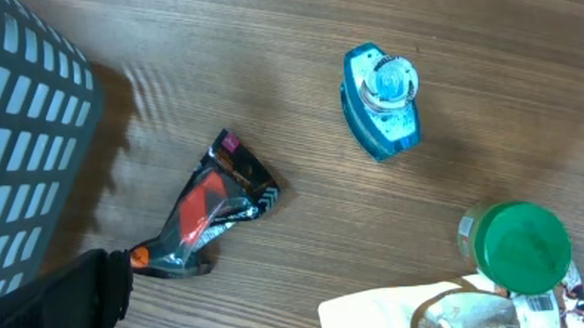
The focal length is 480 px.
If the wrist rolled 180 degrees so the camera is upside down, would the small blue bottle at <380, 83> show up to the right or left of the green-lidded jar at <515, 244>?
right
Which is safer from a crop that removes the bottom part of the photo, the green-lidded jar at <515, 244> or the small blue bottle at <380, 83>?
the small blue bottle
If the small blue bottle at <380, 83> and the green-lidded jar at <515, 244> were both pushed leftward across the camera's view, which of the small blue bottle at <380, 83> or the green-lidded jar at <515, 244> would be in the lead?
the small blue bottle
Scanning the photo bottom row first and moving up, which gets encountered later, the green-lidded jar at <515, 244> or the small blue bottle at <380, 83>?
the small blue bottle
